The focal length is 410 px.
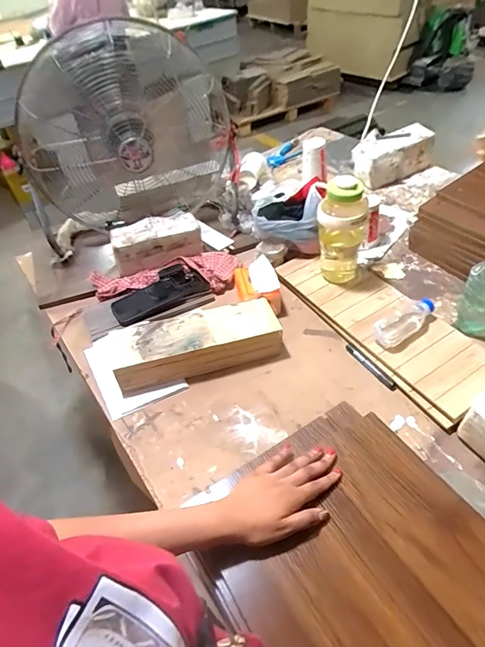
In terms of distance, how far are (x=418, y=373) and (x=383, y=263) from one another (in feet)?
1.30

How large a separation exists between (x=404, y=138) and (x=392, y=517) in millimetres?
1143

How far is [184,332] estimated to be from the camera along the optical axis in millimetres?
846

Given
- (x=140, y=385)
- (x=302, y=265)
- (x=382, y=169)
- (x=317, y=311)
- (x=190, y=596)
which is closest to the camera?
(x=190, y=596)

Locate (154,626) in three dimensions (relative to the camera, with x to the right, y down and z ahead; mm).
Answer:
(-48, 166, 224)

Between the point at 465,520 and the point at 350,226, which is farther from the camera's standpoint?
the point at 350,226

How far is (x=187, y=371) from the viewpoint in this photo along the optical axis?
2.721 ft

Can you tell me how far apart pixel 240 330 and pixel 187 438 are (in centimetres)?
24.2

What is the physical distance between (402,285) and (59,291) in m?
0.88

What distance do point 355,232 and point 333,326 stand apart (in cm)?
23.1

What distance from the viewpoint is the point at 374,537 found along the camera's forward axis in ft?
1.75

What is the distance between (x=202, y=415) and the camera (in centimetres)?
78.4

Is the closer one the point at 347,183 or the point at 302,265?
the point at 347,183

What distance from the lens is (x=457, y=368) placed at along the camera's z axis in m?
0.78

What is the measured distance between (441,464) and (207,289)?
64.7 cm

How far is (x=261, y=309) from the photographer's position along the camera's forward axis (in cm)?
88.3

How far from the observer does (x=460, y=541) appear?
51.8 cm

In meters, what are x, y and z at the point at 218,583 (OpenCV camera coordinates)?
(-0.029, 0.311, 0.490)

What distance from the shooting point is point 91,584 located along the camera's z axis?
0.22 meters

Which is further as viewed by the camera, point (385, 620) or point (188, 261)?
point (188, 261)

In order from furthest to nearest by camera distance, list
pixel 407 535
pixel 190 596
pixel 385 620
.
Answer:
pixel 407 535
pixel 385 620
pixel 190 596

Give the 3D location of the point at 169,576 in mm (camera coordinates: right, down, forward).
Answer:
(-46, 159, 257)

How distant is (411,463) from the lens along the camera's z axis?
0.60m
